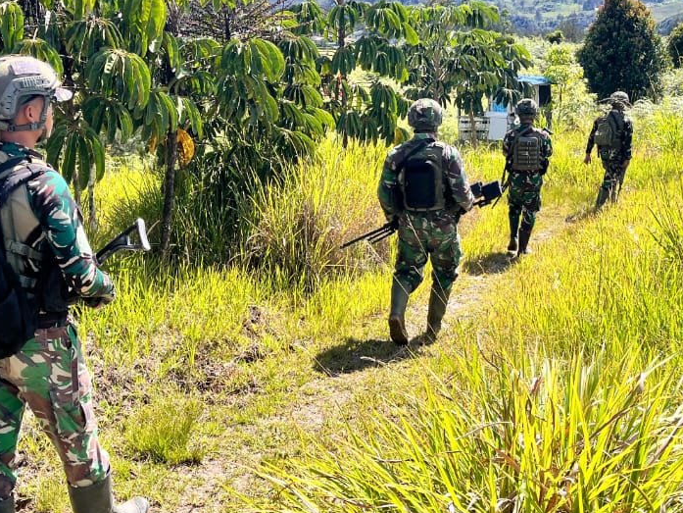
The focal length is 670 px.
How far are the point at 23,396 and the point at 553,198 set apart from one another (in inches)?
416

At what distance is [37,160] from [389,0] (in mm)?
5689

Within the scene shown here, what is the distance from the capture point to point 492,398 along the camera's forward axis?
9.00ft

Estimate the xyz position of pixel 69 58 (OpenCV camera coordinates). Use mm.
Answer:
(-2016, -1468, 4738)

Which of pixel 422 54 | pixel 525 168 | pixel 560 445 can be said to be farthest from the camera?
pixel 422 54

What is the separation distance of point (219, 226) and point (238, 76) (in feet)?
5.37

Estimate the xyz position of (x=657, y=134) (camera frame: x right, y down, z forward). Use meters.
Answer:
(4.93, -1.95, 11.42)

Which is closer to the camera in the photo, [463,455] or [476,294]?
[463,455]

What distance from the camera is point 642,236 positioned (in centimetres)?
545

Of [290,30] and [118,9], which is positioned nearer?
[118,9]

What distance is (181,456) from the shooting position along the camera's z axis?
3.68 meters

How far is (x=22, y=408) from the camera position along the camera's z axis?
2.62 metres

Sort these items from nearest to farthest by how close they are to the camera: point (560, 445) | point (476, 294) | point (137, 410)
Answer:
point (560, 445) → point (137, 410) → point (476, 294)

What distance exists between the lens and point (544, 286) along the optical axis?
5014 mm

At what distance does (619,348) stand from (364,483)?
5.66ft

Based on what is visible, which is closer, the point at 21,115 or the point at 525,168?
the point at 21,115

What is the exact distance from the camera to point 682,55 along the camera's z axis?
115 feet

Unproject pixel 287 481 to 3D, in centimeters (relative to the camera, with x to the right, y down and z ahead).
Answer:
(-22, 88, 268)

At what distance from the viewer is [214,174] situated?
666cm

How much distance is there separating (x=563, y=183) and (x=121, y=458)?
34.2 feet

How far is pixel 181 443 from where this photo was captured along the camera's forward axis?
3762 mm

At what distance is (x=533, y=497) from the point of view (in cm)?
208

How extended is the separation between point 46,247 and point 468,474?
172 cm
